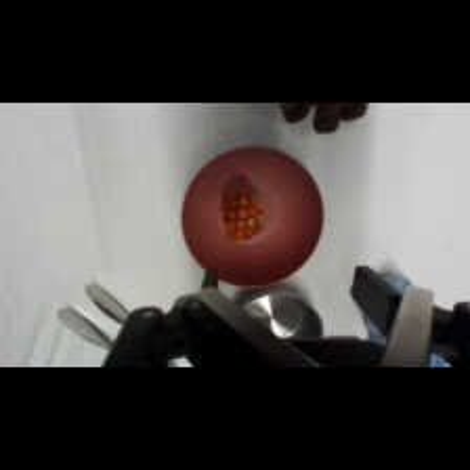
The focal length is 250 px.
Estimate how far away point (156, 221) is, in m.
0.365
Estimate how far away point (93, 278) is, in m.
0.384
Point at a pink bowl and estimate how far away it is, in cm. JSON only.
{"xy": [200, 236], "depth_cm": 33.7}
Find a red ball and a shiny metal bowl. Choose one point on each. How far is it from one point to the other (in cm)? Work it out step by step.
Red ball: pixel (242, 210), depth ≈ 35.2 cm
Shiny metal bowl: pixel (275, 309), depth ≈ 39.7 cm
Offset across the image ≈ 15.9 cm
Depth offset = 39.7 - 35.2 = 4.5 cm
Distance = √(offset across the image² + depth offset²) = √(15.9² + 4.5²) = 16.5 cm
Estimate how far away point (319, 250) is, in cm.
37.9
